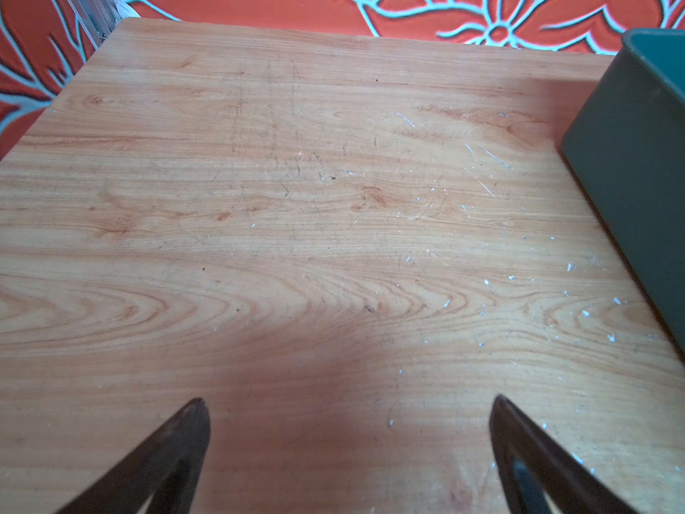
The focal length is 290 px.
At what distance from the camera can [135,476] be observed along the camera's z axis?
6.6 centimetres

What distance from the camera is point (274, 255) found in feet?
0.65

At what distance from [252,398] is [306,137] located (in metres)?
0.20

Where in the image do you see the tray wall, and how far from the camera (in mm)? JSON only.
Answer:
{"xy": [662, 200], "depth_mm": 176}

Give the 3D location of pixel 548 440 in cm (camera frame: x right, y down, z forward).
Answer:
(5.3, 4.4, 7.4)

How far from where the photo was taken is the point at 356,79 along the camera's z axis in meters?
0.31

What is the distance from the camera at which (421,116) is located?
0.28 metres

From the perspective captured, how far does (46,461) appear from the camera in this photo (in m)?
0.14

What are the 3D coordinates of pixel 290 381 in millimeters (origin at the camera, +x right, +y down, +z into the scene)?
(-28, 63, 160)

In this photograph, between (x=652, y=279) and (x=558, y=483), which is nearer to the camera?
(x=558, y=483)

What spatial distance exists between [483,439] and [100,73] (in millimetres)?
432

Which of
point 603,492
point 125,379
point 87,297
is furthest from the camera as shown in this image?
point 87,297

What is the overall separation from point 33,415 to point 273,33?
1.276ft

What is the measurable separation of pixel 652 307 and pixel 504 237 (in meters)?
0.10

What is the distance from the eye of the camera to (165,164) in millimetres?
233

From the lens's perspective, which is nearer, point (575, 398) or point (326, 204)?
point (575, 398)

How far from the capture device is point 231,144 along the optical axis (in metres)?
0.25

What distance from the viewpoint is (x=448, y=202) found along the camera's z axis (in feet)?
0.74
